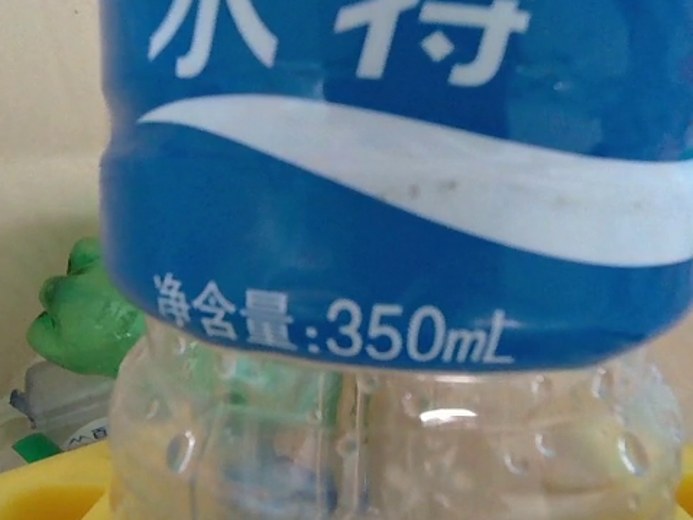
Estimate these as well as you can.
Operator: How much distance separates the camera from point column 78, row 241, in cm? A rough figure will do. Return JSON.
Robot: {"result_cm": 27}
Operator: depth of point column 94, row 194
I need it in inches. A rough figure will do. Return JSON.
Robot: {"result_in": 10}
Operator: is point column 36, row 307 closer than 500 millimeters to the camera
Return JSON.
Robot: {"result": true}
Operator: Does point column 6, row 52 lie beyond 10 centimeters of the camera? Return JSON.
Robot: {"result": true}
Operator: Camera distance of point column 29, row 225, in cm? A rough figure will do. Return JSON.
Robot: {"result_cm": 23}
